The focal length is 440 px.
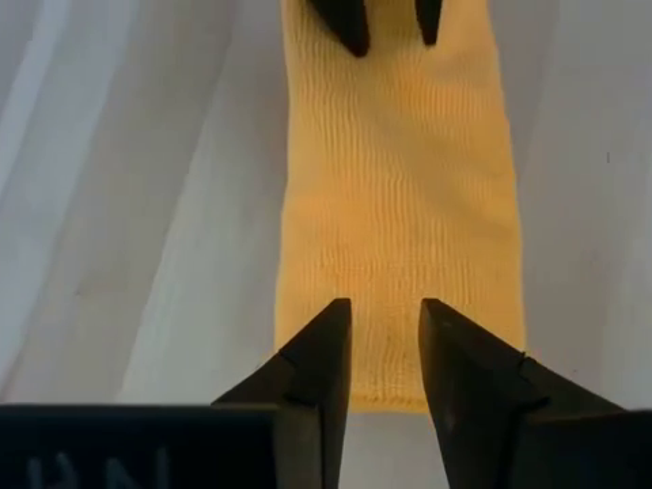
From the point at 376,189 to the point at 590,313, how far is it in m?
0.105

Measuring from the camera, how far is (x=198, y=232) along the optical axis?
7.64 inches

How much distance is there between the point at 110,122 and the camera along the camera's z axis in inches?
8.07

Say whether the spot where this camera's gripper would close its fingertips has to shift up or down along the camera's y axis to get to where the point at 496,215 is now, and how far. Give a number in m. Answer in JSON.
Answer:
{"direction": "up", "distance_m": 0.030}

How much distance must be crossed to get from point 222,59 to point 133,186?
71 millimetres

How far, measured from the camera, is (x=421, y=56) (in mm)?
157

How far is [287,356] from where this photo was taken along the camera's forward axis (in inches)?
2.95

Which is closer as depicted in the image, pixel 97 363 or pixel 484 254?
pixel 484 254

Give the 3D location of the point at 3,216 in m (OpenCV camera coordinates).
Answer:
(-0.146, -0.013, 0.204)

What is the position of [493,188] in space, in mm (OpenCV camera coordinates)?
(60, -20, 154)

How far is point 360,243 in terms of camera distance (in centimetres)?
14.9

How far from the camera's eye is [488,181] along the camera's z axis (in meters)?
0.154

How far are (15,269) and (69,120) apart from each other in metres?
0.072

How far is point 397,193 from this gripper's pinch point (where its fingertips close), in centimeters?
5.6

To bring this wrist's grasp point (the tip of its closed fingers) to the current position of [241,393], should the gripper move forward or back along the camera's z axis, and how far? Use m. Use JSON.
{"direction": "back", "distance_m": 0.045}

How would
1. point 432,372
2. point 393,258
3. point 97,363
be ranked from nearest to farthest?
1. point 432,372
2. point 393,258
3. point 97,363

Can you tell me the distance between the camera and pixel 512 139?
0.187 m

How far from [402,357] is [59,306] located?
0.497 ft

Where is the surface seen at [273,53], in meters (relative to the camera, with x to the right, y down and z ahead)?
(-0.024, -0.087, 0.202)

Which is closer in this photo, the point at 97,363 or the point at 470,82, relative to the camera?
the point at 470,82

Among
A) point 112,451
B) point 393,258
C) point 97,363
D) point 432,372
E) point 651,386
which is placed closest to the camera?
point 112,451

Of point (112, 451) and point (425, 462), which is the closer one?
point (112, 451)

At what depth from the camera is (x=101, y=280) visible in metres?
0.195

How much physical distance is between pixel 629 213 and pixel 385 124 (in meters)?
0.113

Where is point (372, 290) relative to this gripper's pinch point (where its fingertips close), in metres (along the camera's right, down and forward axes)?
(0.001, -0.005, 0.037)

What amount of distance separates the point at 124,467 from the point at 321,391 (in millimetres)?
32

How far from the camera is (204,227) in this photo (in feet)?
0.637
